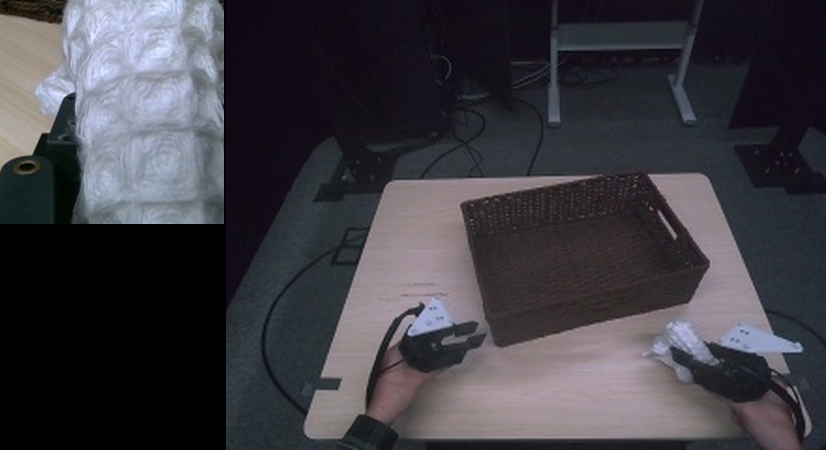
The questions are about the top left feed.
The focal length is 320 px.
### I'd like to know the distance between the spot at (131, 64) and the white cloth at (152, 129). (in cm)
About 1.5 centimetres

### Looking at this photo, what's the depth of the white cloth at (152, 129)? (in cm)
About 6.4 centimetres

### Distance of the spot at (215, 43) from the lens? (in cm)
About 7.7 centimetres

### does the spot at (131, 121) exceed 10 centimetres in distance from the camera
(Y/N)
N

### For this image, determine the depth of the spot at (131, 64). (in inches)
About 2.7 inches

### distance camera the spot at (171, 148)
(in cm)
About 6.2 centimetres

